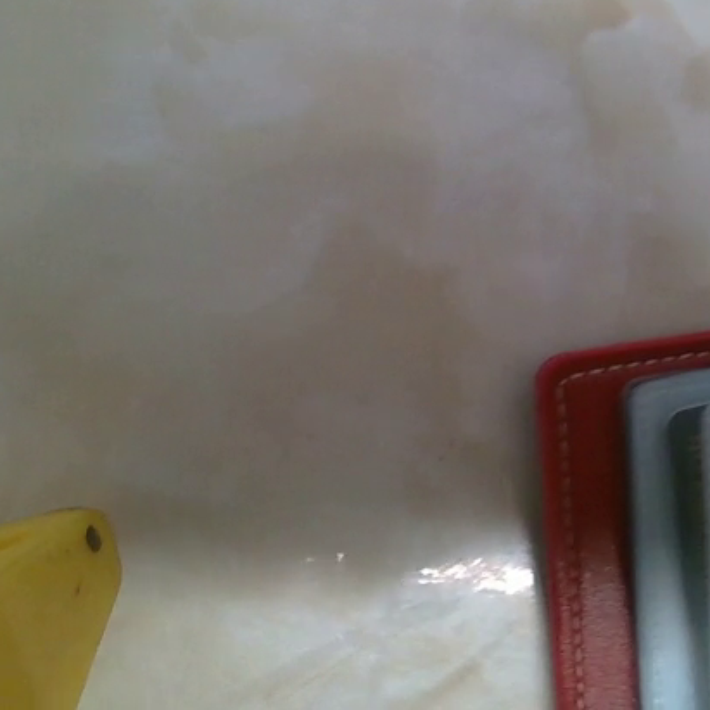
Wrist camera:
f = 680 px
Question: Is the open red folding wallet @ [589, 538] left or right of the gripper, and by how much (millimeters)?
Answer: right 21

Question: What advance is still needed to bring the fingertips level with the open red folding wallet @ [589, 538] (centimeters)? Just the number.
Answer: 1.0

